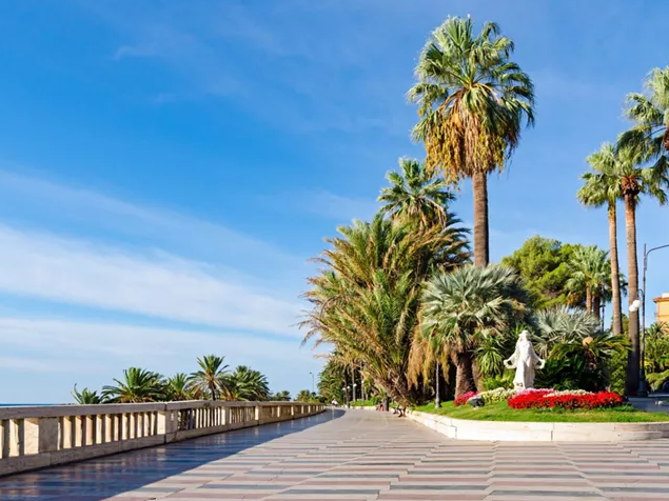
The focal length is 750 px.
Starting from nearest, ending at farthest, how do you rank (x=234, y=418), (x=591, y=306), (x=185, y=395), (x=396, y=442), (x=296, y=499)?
(x=296, y=499)
(x=396, y=442)
(x=234, y=418)
(x=185, y=395)
(x=591, y=306)

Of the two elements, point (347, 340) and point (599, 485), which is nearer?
point (599, 485)

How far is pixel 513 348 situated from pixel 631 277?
2240 cm

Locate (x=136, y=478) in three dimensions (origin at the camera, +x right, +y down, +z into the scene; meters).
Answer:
(-2.75, 3.16, 10.46)

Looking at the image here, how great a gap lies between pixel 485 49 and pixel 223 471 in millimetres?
23157

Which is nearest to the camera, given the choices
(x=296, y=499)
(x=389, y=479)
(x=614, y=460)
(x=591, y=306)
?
(x=296, y=499)

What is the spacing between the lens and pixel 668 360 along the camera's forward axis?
76.8 meters

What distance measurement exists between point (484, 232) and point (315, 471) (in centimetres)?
1938

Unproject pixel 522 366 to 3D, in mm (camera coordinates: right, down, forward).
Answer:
(5299, 3290, 21303)

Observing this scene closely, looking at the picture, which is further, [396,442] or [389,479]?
[396,442]

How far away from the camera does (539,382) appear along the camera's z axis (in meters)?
24.8

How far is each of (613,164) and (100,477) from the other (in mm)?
43452

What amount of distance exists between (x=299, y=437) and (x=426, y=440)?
11.5ft

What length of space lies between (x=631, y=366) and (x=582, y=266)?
65.7 ft

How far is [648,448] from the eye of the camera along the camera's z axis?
565 inches

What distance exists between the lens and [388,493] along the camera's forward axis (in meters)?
8.94

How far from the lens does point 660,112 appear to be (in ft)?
120

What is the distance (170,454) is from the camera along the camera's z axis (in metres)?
14.3

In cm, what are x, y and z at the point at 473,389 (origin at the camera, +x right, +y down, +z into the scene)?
(518, 520, 2809)

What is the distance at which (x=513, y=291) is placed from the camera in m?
28.0

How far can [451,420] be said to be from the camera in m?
18.9

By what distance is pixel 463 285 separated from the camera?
86.0 ft
